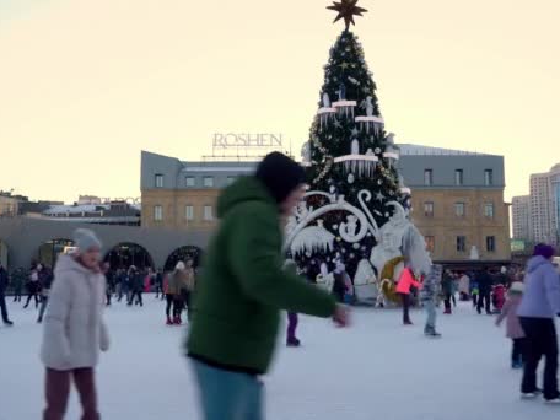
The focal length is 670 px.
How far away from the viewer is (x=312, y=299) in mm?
2342

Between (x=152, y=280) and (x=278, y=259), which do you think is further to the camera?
(x=152, y=280)

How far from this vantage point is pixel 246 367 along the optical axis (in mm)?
2434

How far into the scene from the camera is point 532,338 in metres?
6.47

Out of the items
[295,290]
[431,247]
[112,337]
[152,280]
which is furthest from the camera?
[431,247]

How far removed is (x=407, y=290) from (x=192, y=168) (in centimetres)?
4136

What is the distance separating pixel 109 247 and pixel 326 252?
73.7ft

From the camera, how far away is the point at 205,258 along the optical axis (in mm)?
2567

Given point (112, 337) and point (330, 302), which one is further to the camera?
point (112, 337)

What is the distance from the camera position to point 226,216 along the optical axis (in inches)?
96.6

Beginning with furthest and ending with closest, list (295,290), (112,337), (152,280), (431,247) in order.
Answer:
(431,247)
(152,280)
(112,337)
(295,290)

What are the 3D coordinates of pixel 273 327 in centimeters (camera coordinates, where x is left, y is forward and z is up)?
(3, 252, -44)

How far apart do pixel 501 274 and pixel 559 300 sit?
16.7 metres

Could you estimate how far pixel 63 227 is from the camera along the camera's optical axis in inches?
1577

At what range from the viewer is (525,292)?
6.64 m

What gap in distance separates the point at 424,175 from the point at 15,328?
43398 millimetres

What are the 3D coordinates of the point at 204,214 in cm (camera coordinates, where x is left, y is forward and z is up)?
(608, 5408, -35)

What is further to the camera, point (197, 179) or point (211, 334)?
point (197, 179)

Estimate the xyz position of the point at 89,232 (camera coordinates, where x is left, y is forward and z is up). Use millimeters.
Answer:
(1324, 4620, -158)

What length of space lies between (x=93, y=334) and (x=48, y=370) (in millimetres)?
360

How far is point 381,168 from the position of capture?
2288 centimetres

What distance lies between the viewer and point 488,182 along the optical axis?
5371cm

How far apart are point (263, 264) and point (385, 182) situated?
836 inches
